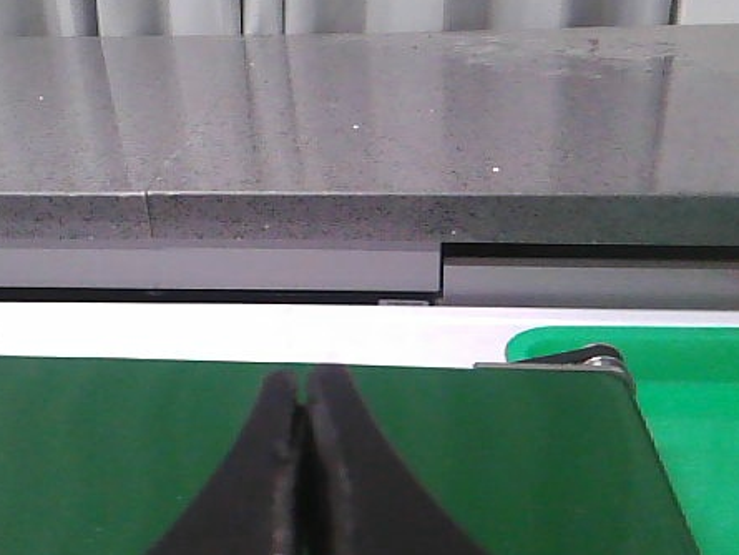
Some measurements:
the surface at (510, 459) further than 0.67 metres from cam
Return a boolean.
false
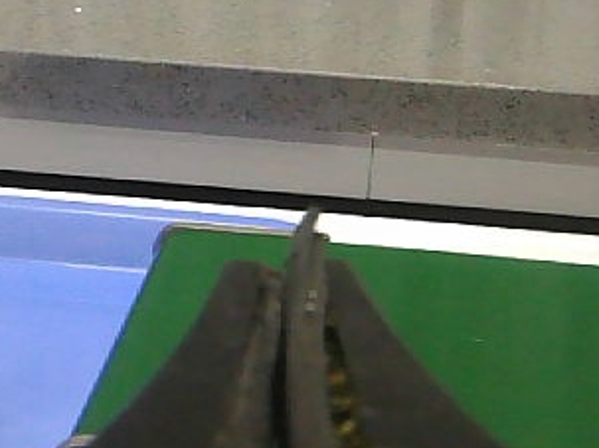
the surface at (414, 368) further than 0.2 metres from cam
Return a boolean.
false
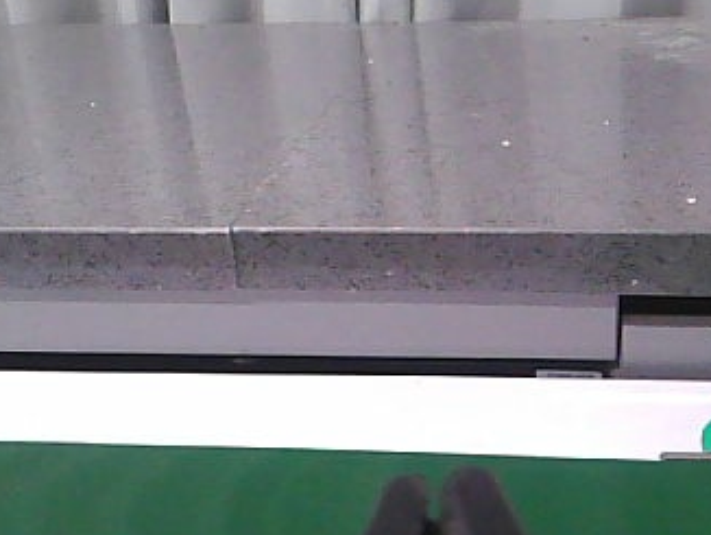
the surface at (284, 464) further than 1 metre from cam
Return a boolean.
false
